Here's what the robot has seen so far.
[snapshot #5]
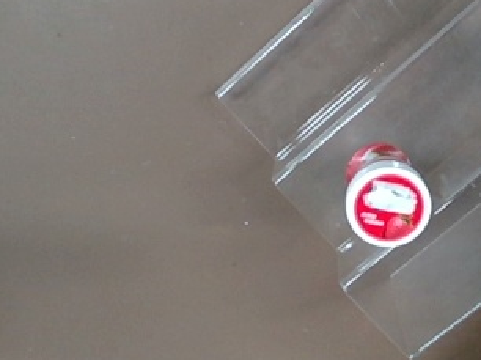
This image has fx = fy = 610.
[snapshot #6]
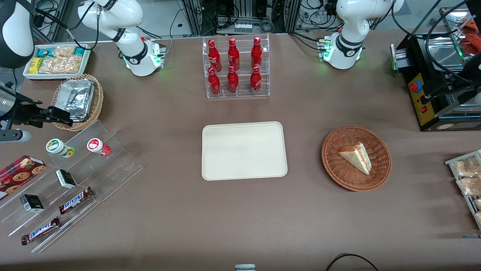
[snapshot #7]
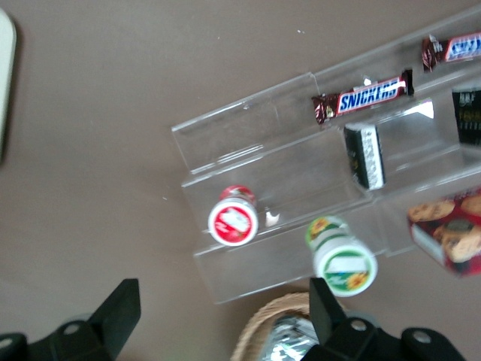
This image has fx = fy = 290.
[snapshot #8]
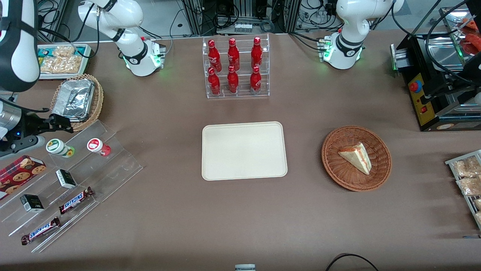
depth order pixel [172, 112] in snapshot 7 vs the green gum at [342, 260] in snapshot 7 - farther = Pixel [172, 112] in snapshot 7
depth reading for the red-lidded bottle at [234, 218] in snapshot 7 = 13 in
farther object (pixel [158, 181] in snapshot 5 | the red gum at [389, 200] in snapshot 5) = Pixel [158, 181] in snapshot 5
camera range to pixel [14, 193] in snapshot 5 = 24 in
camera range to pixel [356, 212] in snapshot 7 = 17 in
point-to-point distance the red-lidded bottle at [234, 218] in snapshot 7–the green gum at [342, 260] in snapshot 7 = 5 in
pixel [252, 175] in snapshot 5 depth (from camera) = 22 in
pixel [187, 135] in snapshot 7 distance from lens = 19 in
